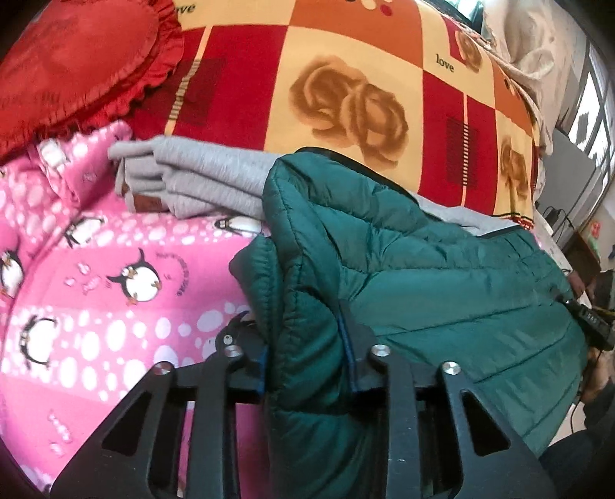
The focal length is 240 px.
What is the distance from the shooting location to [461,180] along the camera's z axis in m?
0.400

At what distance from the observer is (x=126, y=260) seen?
0.166 m

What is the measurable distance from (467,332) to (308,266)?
0.457ft

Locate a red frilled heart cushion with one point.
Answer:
(69,69)

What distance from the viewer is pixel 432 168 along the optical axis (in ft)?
1.221

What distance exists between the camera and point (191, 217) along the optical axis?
23.3 cm

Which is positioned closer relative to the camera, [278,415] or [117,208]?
[278,415]

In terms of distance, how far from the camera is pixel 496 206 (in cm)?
44.5

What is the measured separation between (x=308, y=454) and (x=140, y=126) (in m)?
0.373

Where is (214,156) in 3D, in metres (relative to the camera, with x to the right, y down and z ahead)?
(-0.091, -0.097, 0.215)

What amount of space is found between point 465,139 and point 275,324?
20.91 inches

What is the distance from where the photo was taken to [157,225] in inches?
8.28

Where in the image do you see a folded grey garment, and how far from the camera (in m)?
(191,180), 0.210 m

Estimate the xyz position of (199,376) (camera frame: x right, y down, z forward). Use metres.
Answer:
(-0.037, 0.044, 0.069)

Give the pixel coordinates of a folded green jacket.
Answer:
(442, 276)

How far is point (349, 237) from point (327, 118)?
0.755 feet

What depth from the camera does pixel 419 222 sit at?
0.197 m

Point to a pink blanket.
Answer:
(96, 307)

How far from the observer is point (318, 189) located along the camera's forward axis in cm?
16.8

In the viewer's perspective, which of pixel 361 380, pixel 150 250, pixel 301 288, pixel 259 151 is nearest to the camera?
pixel 361 380

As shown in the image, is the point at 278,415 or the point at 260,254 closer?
the point at 278,415
